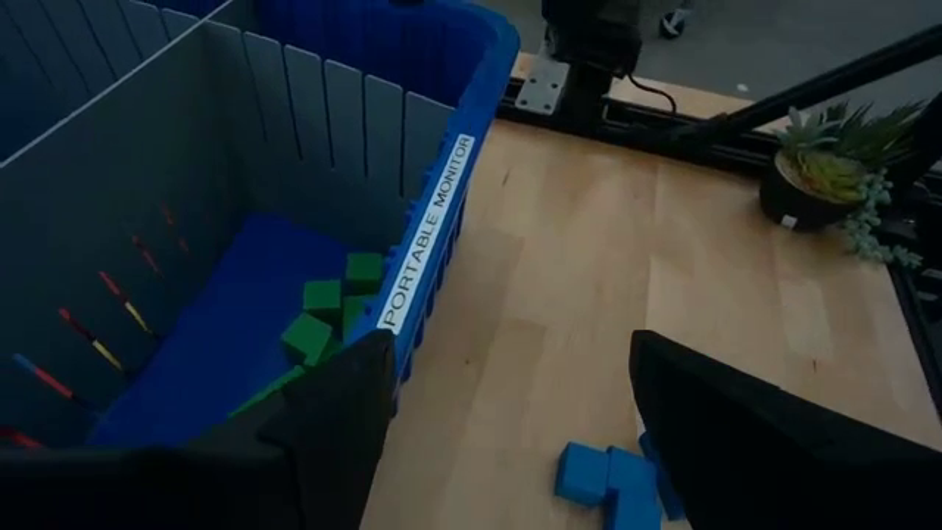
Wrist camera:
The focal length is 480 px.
Turn the image a quarter turn anticlockwise: which of the small green block near (321, 292) or the blue rectangular block near (580, 473) is then nearer the right-hand edge? Format: JSON
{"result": "the blue rectangular block"}
Would the right arm have the shorter reach to the small green block near (321, 292), if arms stood at the photo's left and right edges? Format: JSON
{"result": "no"}
If the photo were mistakenly rotated 180 degrees and then flipped left-to-right, which side of centre would the small green block near (321, 292) be on, left or right? Format: JSON
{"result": "left"}
Of the gripper's right or left sides in the wrist camera view, which one lacks the blue rectangular block near (580, 473)? Format: JSON
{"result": "left"}
